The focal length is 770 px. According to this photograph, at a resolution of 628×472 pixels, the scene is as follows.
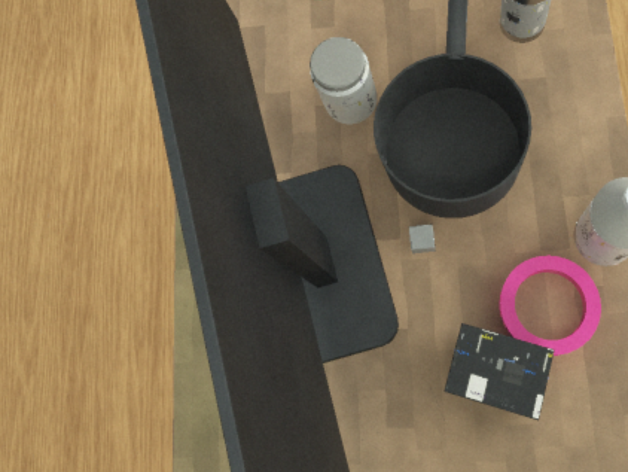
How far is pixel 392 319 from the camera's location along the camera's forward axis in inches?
34.44

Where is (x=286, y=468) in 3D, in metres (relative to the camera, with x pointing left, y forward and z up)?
(0.017, 0.530, -0.153)

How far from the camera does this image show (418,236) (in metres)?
0.869

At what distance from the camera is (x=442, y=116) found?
91.3 cm

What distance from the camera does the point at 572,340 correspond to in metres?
0.822

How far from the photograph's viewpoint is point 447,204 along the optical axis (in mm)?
815

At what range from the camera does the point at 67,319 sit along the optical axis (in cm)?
185.1

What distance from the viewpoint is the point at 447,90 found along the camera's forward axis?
918 mm

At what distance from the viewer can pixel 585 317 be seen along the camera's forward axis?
2.700ft

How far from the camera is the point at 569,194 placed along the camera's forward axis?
0.873 m
